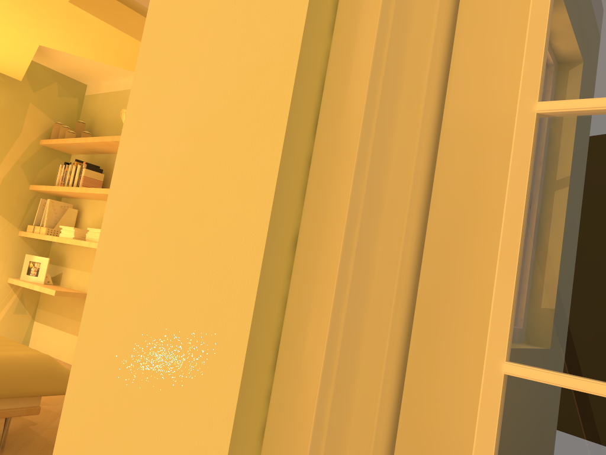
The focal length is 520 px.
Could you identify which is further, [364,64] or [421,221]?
[421,221]

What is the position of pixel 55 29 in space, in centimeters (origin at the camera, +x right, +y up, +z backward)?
(-146, 116, -309)

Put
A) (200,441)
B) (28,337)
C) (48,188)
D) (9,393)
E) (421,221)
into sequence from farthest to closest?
1. (28,337)
2. (48,188)
3. (9,393)
4. (421,221)
5. (200,441)

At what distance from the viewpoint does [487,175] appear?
682 millimetres

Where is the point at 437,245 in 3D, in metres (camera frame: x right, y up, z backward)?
(0.18, -0.02, -0.70)

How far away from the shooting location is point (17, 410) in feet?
7.31

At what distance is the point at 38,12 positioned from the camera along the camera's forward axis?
290cm

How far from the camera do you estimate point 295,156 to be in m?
0.66

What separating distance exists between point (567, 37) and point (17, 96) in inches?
183

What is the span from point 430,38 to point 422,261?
1.00 ft

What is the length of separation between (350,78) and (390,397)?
1.37 ft

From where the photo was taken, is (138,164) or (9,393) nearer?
(138,164)

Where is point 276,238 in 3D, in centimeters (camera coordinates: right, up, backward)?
(-3, -1, -65)

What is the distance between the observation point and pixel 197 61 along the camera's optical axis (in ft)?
2.53

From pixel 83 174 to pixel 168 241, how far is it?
3.75 m

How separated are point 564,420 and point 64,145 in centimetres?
451

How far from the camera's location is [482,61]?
0.72 metres

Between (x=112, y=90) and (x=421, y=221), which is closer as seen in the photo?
(x=421, y=221)

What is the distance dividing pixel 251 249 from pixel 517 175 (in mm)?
347

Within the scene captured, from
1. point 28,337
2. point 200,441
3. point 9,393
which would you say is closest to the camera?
point 200,441

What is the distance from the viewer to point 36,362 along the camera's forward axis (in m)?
2.26

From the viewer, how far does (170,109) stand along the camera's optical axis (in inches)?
31.0

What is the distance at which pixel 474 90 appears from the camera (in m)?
0.71
